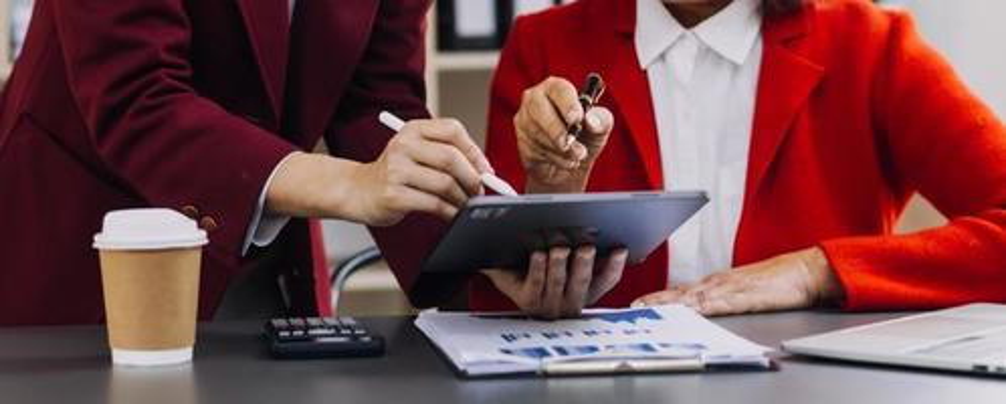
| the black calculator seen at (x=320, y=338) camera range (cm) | 182.1 |
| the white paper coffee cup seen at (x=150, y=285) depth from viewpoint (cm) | 174.3 |
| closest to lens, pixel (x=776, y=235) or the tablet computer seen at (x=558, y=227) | tablet computer seen at (x=558, y=227) |
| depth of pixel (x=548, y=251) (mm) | 1956 |
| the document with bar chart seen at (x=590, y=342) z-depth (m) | 1.816 |
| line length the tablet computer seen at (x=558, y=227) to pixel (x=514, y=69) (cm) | 78.3 |
